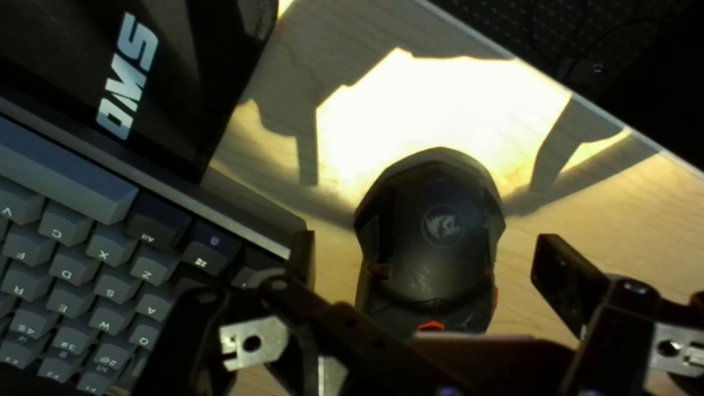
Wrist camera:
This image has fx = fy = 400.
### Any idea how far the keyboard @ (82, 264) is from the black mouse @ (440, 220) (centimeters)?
15.2 cm.

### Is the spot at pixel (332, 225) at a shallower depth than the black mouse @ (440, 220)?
No.

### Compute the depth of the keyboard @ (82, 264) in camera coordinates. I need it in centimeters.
17.3 cm.

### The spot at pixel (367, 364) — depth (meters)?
0.079 m.

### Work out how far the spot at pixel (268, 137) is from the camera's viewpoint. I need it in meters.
0.179 m.

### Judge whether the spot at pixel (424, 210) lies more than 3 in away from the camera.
Yes.

